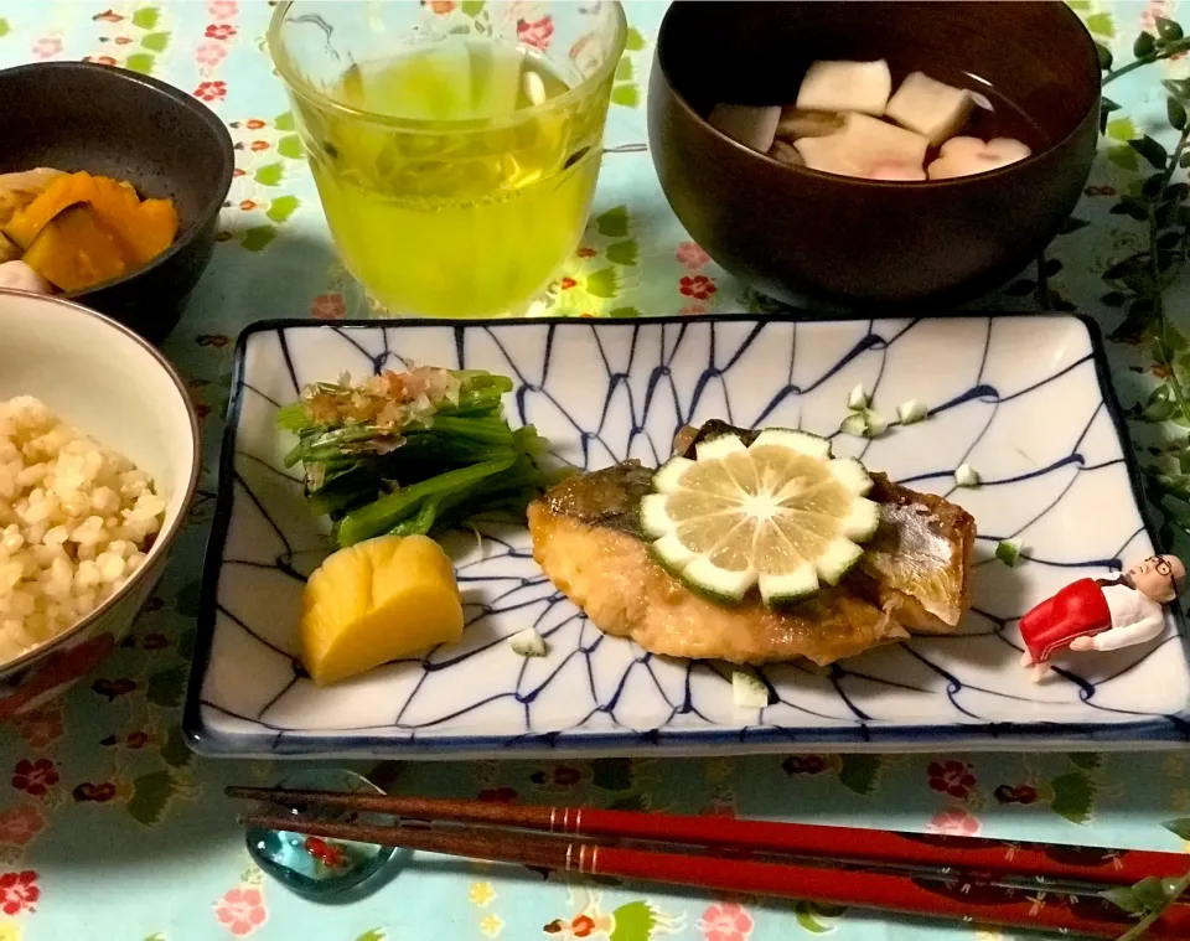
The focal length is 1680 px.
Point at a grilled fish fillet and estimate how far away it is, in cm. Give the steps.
Pixel: (751, 630)
Opposite edges: (536, 556), (967, 593)
Span in pixels = √((967 - 536)² + (593 - 556)²) = 433 px
Physical span ≈ 10.0 cm
Distance from the camera = focal length × physical span / span in pixels = 1680 × 10.0 / 433 = 38.8 cm
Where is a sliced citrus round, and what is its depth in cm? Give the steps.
Pixel: (760, 516)
Opposite edges: (641, 521), (879, 511)
Span in pixels = √((879 - 641)² + (521 - 511)²) = 238 px
Physical span ≈ 5.6 cm
Distance from the camera = focal length × physical span / span in pixels = 1680 × 5.6 / 238 = 39.5 cm
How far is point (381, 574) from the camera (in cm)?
38.1
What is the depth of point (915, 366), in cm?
45.0
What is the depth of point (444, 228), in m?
0.44
